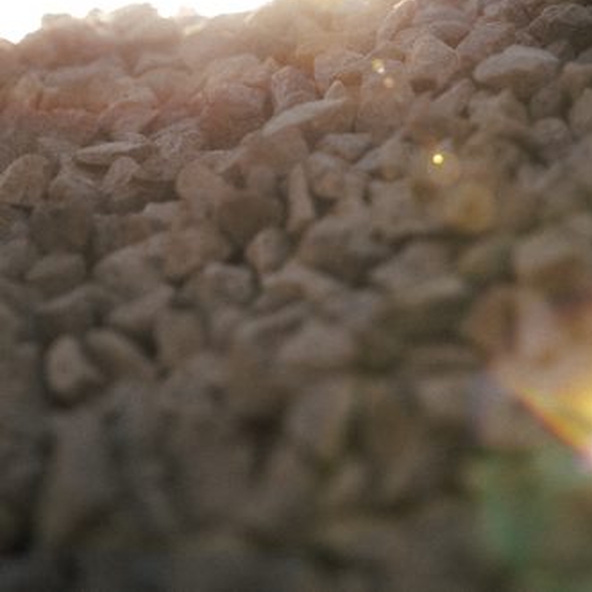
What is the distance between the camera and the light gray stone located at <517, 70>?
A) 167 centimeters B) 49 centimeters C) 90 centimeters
B
